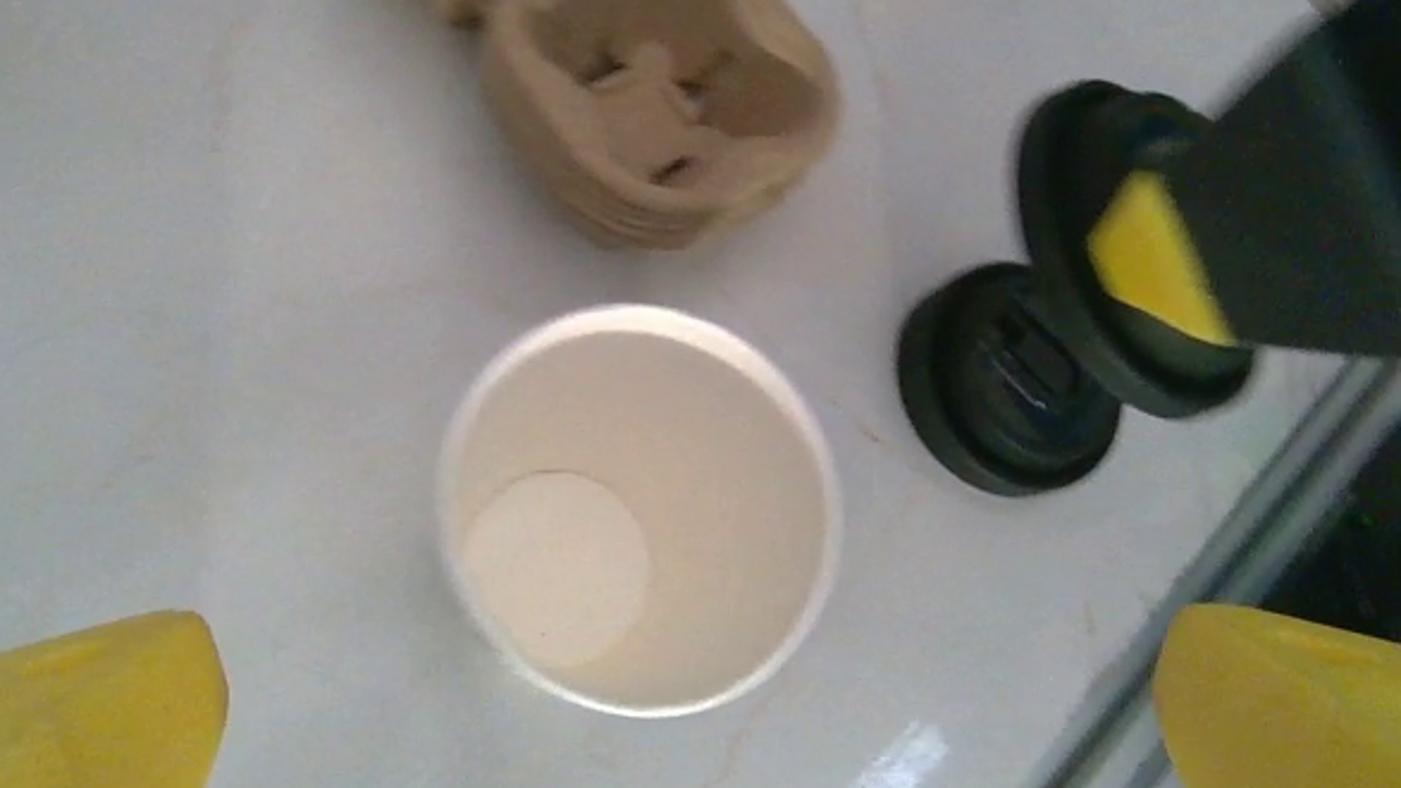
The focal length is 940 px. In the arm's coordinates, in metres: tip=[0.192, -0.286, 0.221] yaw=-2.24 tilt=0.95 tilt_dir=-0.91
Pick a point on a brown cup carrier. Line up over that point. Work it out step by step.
Brown cup carrier: pixel (667, 99)
Spot straight below the gripper: (465, 732)
Error right in the image ≈ 0.050 m
Error up in the image ≈ 0.213 m
Image right, in the arm's axes = (cos(yaw), sin(yaw)) = (cos(-2.24), sin(-2.24)) = (-0.620, -0.784)
Image up, in the arm's axes = (-sin(yaw), cos(yaw)) = (0.784, -0.620)
Move = error right × image right + error up × image up = 0.050 × (-0.620, -0.784) + 0.213 × (0.784, -0.620) = (0.136, -0.171) m
Target = tip + move = (0.192, -0.286) + (0.136, -0.171) = (0.328, -0.457) m
Length of the move = √(0.136² + (-0.171)²) = 0.218 m
Lined up before moving (within 0.02 m)? 0.218 ≥ 0.02, so no
